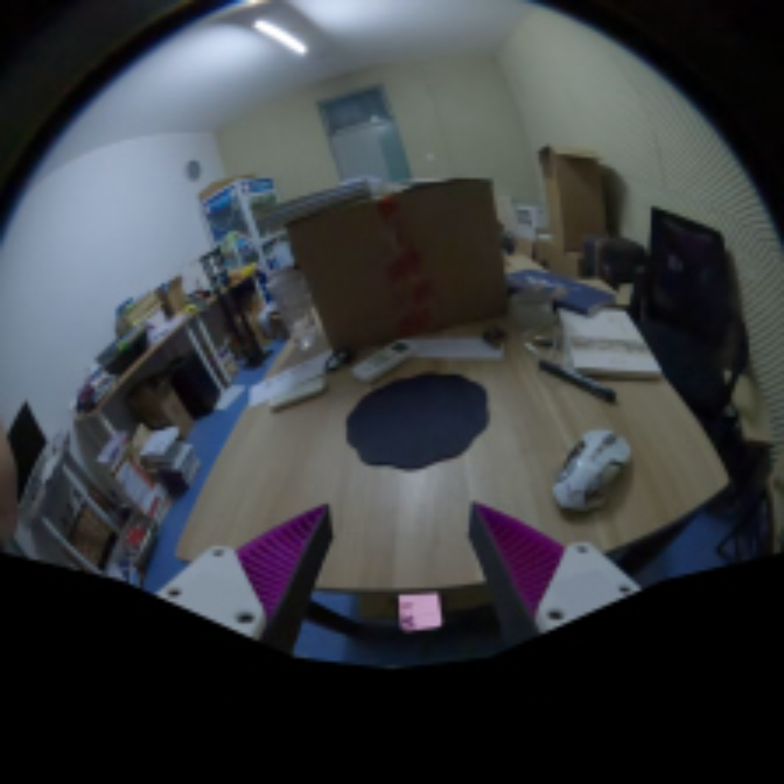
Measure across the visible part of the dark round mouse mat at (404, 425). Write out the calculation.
Actual size ~ 21.1 cm
Edge pixels: (347, 439), (486, 405)
Size in the image = sqrt((486 - 347)**2 + (439 - 405)**2) = 143 px
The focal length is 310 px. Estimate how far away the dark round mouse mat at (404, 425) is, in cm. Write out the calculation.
Distance = focal length * actual size / size in the image = 310 * 21.1 / 143 = 45.7 cm
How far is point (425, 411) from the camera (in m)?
0.457
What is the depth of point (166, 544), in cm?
111.3
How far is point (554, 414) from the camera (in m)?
0.381
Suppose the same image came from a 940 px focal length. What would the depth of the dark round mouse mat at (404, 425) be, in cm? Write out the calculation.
Distance = focal length * actual size / size in the image = 940 * 21.1 / 143 = 138.7 cm
